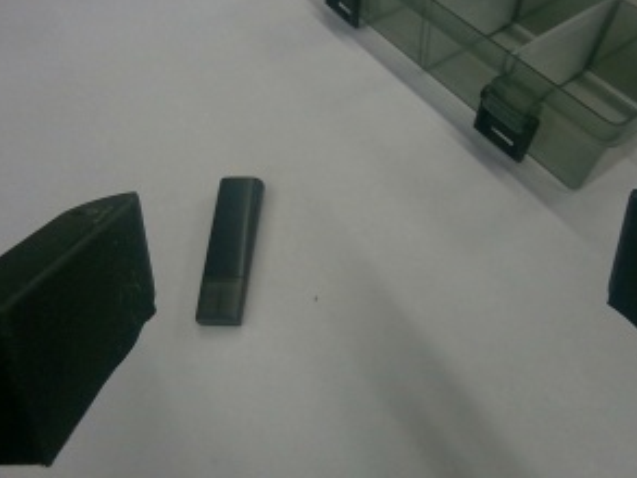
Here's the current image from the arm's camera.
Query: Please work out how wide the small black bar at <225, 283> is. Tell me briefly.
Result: Roughly 0.6 inches.
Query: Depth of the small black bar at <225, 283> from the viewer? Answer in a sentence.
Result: I'd say 6.7 inches.
